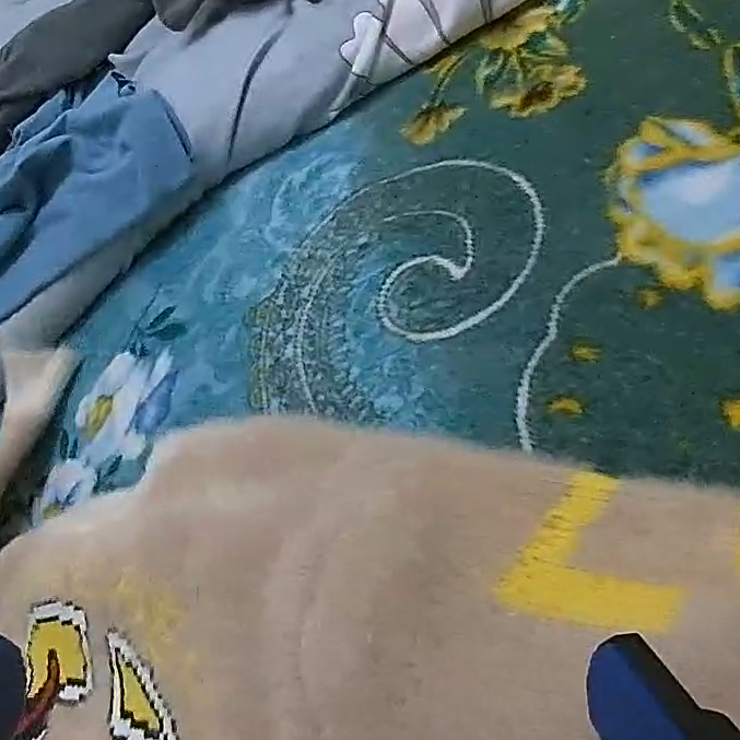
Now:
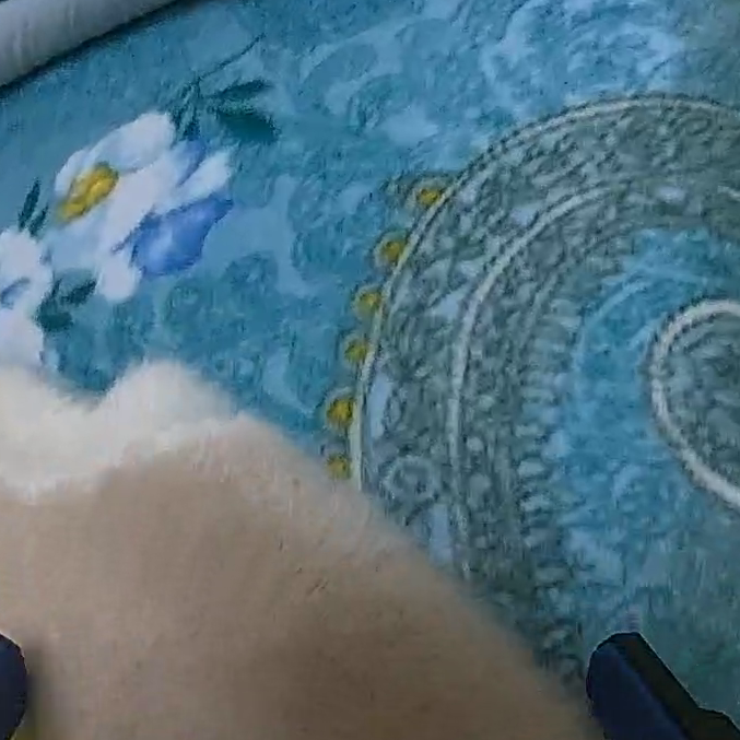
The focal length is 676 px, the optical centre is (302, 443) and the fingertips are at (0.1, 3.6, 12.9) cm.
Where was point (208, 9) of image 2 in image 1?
[127, 283]
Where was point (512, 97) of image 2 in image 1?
[284, 244]
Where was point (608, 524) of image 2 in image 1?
[388, 386]
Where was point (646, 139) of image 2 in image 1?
[345, 223]
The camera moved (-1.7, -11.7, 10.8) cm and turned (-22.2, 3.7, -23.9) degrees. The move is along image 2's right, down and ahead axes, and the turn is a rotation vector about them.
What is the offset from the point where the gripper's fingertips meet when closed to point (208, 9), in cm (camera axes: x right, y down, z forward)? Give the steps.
In image 1: (127, 283)
Lens distortion: too large to triangulate
Depth ≈ 23.1 cm
Right of the camera ≈ -3.8 cm
Down from the camera ≈ -17.7 cm
From the fingertips = (right, down, depth) - fingertips = (-3.8, -17.7, 23.1) - (0.1, 3.6, 12.9) = (-3.9, -21.3, 10.2) cm
Between the fingers? no
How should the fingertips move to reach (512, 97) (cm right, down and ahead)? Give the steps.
In image 1: (284, 244)
Lens distortion: too large to triangulate
Depth ≈ 15.4 cm
Right of the camera ≈ 5.5 cm
Down from the camera ≈ -9.1 cm
From the fingertips = (right, down, depth) - fingertips = (5.5, -9.1, 15.4) - (0.1, 3.6, 12.9) = (5.4, -12.7, 2.5) cm
Between the fingers? no
